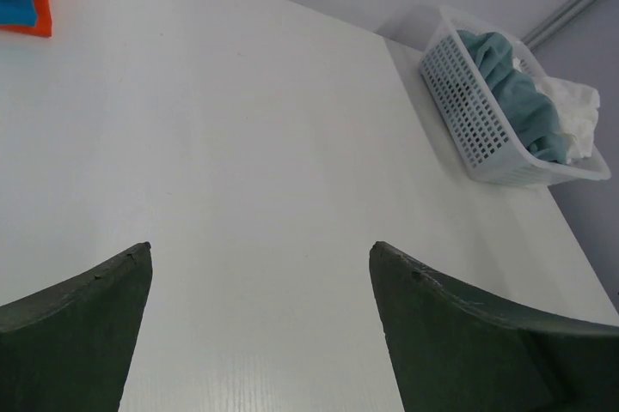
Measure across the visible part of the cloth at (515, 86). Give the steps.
True size ~ 23.7 cm
Opposite edges: (484, 34), (561, 162)
Apparent size = sqrt((561 - 484)**2 + (162 - 34)**2) = 149 px
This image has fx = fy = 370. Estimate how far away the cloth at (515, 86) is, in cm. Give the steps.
Distance from the camera = focal length * true size / apparent size = 370 * 23.7 / 149 = 58.9 cm
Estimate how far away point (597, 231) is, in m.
0.690
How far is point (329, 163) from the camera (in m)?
0.479
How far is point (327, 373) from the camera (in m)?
0.340
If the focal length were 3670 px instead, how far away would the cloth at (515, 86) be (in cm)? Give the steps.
Distance from the camera = focal length * true size / apparent size = 3670 * 23.7 / 149 = 583.8 cm
